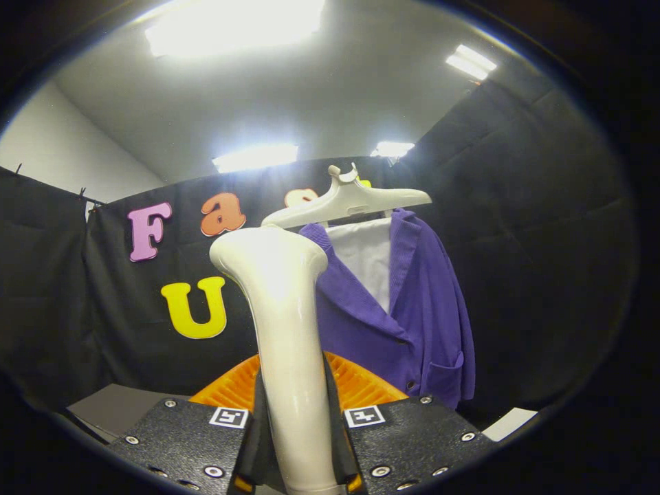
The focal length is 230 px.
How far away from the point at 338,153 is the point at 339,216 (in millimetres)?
2920

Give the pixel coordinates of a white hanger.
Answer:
(348, 199)

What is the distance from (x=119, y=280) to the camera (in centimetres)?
69.7

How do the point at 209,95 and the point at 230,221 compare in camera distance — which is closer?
the point at 230,221

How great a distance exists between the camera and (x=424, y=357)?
0.368 meters

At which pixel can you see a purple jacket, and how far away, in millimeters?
(399,309), 404 millimeters

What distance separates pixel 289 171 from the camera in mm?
1149

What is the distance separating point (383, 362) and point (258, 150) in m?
2.839

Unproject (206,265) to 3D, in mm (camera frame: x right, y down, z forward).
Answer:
(-532, 88, 871)

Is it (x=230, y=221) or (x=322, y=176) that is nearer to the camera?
(x=230, y=221)

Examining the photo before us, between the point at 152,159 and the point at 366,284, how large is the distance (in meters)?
2.785

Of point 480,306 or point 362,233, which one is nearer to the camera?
point 362,233

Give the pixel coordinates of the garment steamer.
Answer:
(282, 323)

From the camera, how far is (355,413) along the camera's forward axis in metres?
0.057

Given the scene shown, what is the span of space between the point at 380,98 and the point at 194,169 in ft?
8.120

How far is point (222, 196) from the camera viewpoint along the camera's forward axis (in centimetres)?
100.0

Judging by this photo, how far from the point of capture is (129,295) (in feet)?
2.285

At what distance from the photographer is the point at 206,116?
1.557 m

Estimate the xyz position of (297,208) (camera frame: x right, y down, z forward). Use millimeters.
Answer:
(-68, -96, 472)

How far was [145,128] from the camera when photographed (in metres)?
1.286
